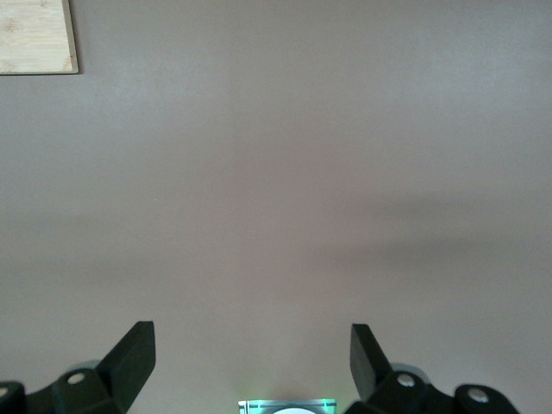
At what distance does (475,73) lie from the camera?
0.524 m

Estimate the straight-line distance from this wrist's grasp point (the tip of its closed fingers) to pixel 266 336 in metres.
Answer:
0.511

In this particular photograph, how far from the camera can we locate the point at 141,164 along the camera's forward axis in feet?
1.827

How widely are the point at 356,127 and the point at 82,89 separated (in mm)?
444

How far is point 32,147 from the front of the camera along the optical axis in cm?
55.0

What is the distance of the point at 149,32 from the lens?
50.7 centimetres

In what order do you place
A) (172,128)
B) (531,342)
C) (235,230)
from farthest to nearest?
(531,342), (235,230), (172,128)

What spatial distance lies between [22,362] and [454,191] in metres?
0.874

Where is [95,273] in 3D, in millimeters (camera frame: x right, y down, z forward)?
(-334, 120, 606)

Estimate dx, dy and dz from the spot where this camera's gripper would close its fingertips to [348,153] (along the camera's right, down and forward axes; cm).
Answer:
(12.6, -15.1, 39.0)

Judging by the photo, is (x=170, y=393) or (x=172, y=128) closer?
(x=172, y=128)

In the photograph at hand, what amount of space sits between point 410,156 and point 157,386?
0.653 m

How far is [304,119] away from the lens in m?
0.540

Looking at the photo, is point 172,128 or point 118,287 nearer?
point 172,128

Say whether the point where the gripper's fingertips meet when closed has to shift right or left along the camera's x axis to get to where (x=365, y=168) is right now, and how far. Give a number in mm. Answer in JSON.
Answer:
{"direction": "right", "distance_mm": 157}

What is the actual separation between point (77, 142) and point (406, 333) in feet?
2.238

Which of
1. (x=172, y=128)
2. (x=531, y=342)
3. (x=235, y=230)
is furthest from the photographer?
(x=531, y=342)

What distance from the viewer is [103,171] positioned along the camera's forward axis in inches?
22.03

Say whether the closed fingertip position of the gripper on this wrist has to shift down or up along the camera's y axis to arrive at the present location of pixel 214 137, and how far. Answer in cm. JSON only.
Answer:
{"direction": "up", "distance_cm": 17.6}

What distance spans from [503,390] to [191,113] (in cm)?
80.1

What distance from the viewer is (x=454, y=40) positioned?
1.680ft

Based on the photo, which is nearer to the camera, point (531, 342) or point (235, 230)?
point (235, 230)

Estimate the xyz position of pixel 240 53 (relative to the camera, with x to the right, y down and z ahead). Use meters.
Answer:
(-0.059, -0.241, 0.515)

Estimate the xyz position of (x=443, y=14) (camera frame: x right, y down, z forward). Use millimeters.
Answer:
(252, -296, 503)

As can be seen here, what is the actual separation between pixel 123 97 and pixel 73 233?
25.7 centimetres

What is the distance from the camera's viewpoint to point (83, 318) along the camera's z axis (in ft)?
2.062

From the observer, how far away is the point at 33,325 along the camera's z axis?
2.071 feet
